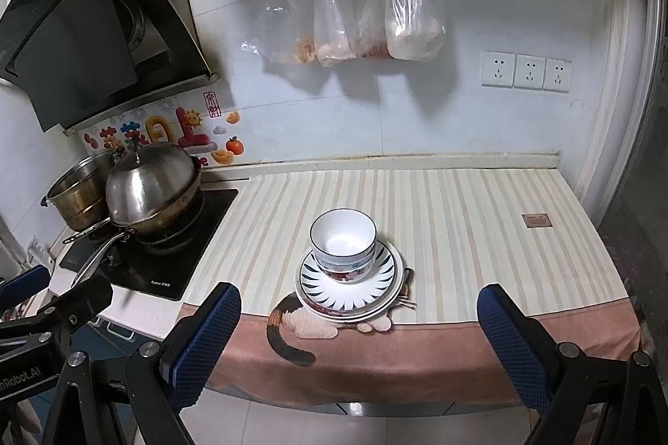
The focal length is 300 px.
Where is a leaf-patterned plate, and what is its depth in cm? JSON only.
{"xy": [331, 299], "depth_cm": 49.8}
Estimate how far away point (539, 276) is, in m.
0.50
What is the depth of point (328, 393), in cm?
46.8
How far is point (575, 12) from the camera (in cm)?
46.5
